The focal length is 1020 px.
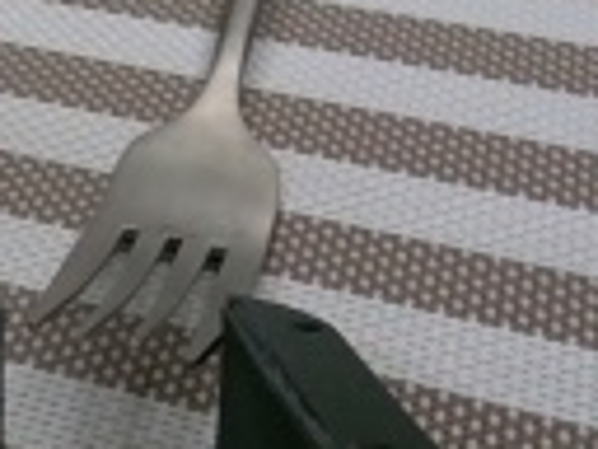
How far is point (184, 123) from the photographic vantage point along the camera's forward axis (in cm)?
14.5

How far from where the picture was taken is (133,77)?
15.8 cm

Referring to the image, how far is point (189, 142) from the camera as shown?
139mm

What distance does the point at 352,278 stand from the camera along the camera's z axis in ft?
0.457

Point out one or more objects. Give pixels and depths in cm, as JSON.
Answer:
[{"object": "fork", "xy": [207, 166], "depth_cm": 13.4}]

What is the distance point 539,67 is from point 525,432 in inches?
2.49

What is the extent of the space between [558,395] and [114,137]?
0.068 m

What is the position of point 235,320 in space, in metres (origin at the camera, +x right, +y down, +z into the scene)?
(-0.006, 0.009, 0.096)

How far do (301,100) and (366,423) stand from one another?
0.088 meters

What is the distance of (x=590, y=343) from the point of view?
138mm

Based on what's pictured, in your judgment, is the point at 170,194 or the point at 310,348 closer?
the point at 310,348

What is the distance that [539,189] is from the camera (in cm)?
15.3

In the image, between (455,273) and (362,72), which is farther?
(362,72)

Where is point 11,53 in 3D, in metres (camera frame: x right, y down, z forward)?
(-0.045, -0.027, 0.159)

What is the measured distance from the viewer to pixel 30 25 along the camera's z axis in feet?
0.536

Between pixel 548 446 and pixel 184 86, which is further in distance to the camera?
pixel 184 86

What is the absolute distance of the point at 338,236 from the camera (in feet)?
0.470
